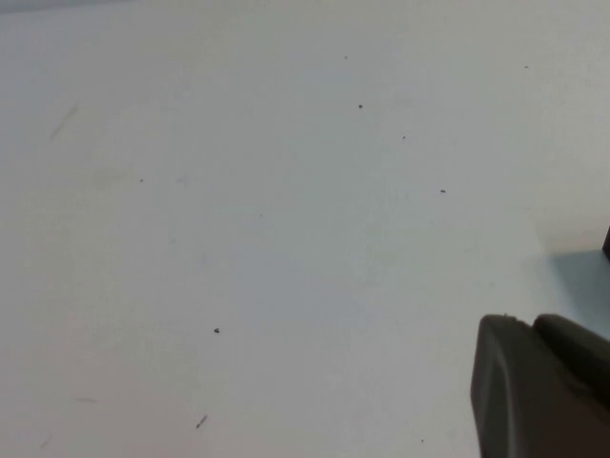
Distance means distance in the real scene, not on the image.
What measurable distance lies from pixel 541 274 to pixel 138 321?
20.6cm

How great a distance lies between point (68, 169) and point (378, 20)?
29.1cm

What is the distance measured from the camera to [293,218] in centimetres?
34.3

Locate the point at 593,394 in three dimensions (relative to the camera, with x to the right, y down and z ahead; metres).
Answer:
(0.042, 0.023, 0.083)

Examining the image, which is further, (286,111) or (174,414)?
(286,111)

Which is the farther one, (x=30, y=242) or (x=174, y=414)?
(x=30, y=242)

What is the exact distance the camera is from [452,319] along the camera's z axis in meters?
0.276

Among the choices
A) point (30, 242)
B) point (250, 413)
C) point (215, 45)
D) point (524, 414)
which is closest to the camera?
point (524, 414)

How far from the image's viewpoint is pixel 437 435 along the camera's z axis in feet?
0.778

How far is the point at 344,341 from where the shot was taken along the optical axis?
27.5cm

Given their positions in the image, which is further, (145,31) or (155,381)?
(145,31)

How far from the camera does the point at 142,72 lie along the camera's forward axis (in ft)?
1.626

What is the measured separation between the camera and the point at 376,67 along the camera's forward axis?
0.454m

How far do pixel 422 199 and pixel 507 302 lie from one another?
0.085 metres

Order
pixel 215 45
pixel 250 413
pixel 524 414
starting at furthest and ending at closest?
pixel 215 45
pixel 250 413
pixel 524 414

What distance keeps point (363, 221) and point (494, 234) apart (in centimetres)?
7.2

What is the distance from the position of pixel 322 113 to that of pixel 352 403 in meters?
0.234

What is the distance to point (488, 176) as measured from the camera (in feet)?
1.142

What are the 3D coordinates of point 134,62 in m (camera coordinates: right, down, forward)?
(-0.147, -0.154, 0.511)

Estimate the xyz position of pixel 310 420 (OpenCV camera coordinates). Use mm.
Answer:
(4, 79, 248)

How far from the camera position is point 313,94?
438mm

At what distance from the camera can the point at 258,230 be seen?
1.113 ft

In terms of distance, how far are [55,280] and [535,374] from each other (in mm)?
304
